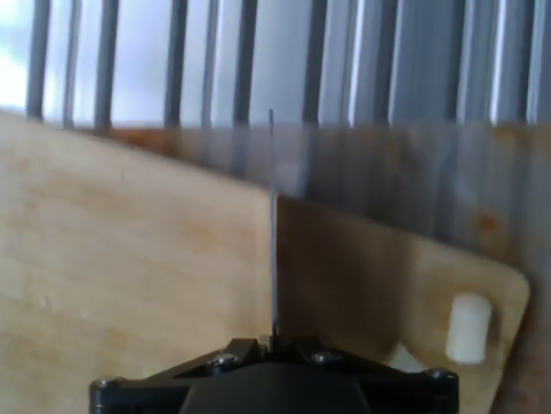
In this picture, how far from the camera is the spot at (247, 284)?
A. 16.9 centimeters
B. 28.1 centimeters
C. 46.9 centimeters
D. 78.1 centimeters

B

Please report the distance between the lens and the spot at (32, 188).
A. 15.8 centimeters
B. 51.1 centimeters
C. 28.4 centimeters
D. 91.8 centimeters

C

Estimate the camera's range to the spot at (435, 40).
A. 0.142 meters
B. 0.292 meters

B

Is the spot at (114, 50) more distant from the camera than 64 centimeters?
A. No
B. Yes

A

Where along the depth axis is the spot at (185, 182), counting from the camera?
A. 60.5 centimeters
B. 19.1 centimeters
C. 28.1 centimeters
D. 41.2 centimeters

C

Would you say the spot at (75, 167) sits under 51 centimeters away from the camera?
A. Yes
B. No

A

